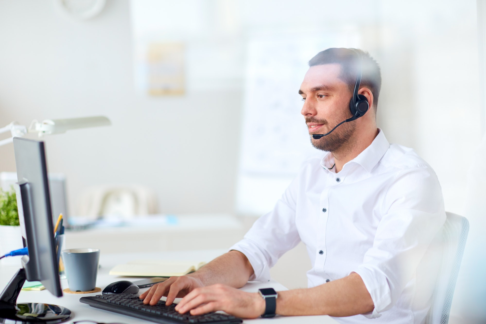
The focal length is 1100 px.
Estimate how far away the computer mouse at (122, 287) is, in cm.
205.0
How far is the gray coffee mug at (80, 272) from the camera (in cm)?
207.7
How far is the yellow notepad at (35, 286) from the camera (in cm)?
213.0
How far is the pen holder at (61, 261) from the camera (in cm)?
222.4
